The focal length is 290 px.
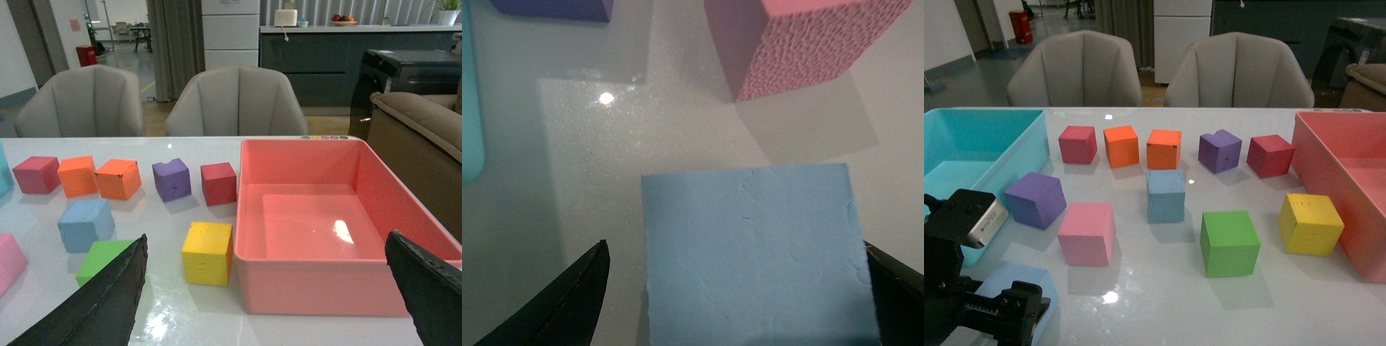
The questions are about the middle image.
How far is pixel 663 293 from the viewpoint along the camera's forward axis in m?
0.070

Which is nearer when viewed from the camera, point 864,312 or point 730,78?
point 864,312

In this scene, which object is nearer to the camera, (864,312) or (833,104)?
(864,312)

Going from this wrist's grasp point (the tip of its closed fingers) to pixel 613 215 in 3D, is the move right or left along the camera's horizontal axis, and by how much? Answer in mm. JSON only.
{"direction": "left", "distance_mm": 46}

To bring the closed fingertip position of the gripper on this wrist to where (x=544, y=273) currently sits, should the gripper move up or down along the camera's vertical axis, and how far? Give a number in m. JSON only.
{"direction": "down", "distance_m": 0.021}

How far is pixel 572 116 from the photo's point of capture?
0.475 ft

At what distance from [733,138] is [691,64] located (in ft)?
0.155

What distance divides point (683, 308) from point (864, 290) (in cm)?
4.6

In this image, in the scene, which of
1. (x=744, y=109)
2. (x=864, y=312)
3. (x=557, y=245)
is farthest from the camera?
(x=744, y=109)

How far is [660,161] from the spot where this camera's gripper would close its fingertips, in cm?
5.5

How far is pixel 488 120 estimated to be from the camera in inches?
5.58

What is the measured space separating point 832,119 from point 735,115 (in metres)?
0.052

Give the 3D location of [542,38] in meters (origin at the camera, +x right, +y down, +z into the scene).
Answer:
(-0.081, -0.075, 0.154)

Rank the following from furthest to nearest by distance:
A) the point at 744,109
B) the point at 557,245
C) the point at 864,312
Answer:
1. the point at 744,109
2. the point at 557,245
3. the point at 864,312

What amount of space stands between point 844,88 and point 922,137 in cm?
4.7

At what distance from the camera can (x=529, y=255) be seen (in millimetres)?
128

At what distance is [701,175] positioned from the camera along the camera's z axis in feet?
0.255

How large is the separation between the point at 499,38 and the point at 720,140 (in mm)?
130

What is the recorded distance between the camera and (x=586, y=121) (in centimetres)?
14.5

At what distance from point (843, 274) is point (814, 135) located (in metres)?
0.092

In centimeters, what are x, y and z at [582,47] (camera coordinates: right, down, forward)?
(-6.0, -7.0, 15.4)

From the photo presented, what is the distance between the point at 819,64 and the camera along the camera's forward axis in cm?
13.2

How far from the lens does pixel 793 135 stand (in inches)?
5.83

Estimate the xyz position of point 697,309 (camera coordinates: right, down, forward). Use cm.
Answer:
(0.1, 3.2, 7.0)

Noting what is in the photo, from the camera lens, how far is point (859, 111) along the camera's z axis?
0.153 m

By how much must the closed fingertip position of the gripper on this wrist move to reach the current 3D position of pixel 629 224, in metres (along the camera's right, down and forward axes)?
(-0.038, 0.000, 0.032)
